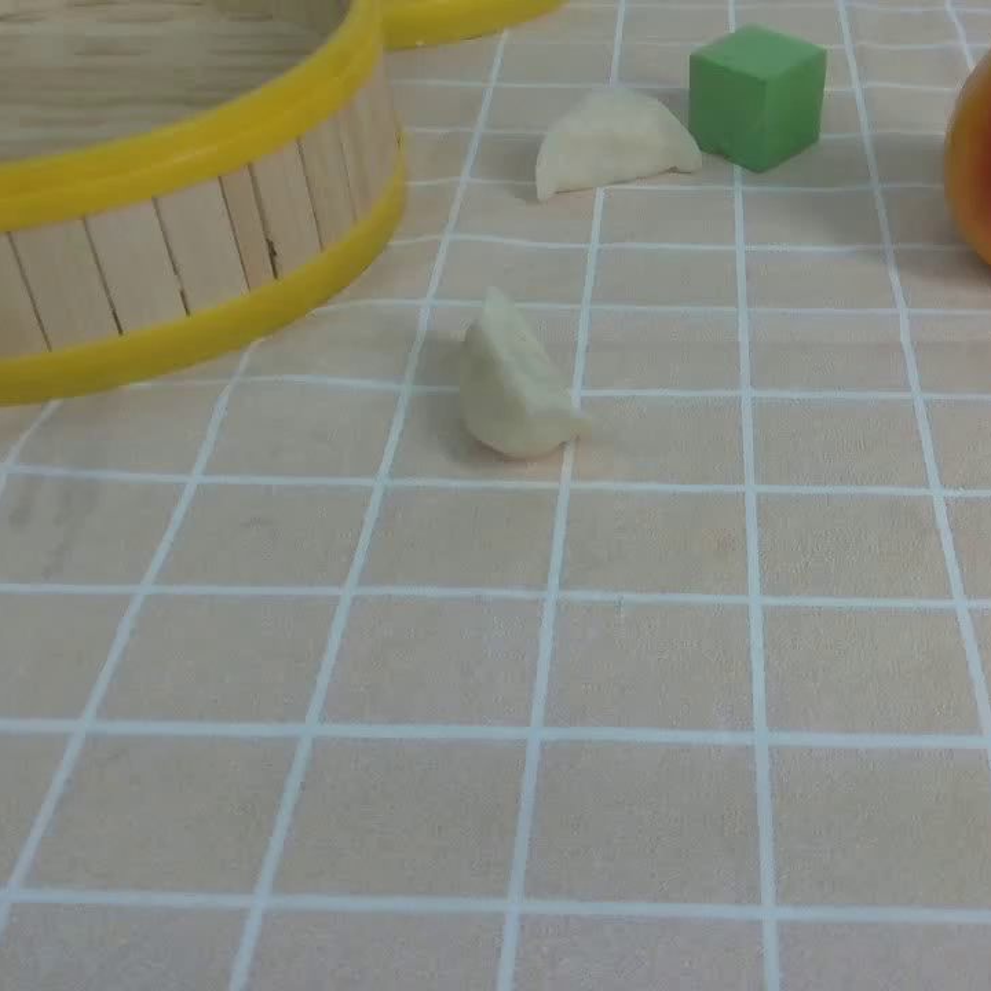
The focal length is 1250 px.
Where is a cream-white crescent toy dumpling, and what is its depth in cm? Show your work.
Pixel: (617, 139)
Opposite edges: (540, 150), (680, 124)
Apparent size = √((680 − 540)² + (150 − 124)²) = 142 px
Real size ≈ 5.0 cm
Distance = focal length × real size / apparent size = 1250 × 5.0 / 142 = 44.0 cm
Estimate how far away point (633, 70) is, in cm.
51.0
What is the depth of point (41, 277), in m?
0.33
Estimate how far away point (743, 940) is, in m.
0.23
